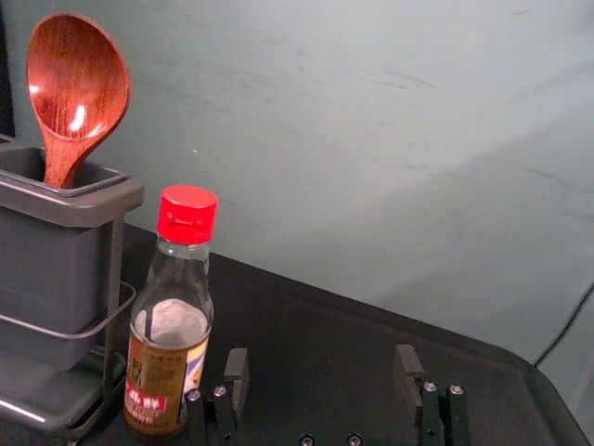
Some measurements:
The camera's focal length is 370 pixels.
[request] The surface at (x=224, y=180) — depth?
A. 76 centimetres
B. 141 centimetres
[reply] A
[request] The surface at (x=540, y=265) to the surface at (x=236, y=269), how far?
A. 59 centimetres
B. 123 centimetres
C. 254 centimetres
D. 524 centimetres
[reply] A
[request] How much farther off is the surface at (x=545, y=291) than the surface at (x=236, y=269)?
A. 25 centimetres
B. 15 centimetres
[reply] A
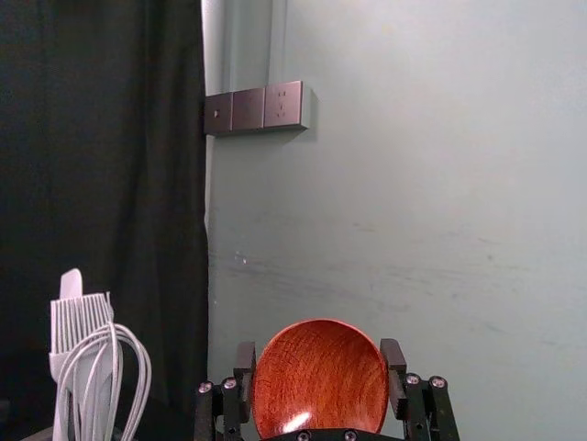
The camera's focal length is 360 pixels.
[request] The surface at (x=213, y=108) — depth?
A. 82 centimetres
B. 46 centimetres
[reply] A
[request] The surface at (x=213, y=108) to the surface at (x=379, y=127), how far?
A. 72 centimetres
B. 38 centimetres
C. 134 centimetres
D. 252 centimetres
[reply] B
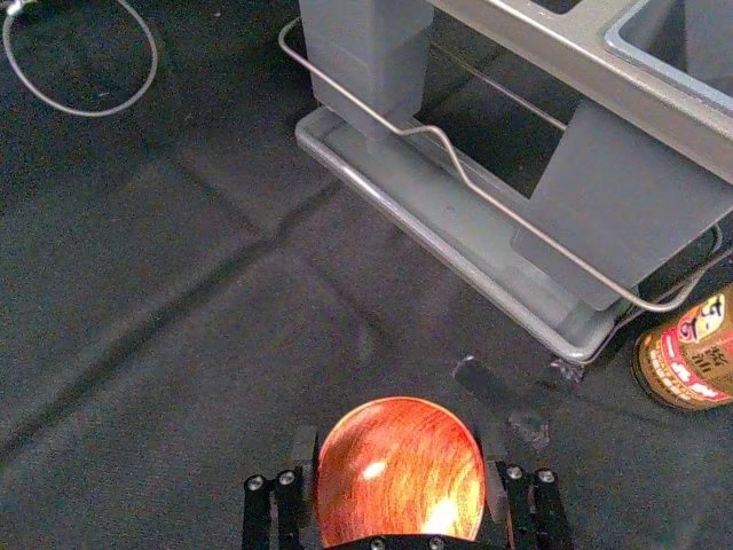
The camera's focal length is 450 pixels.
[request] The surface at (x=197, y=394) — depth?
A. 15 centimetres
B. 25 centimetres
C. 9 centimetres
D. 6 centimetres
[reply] B
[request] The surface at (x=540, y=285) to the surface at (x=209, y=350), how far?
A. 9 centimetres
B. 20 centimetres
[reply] B
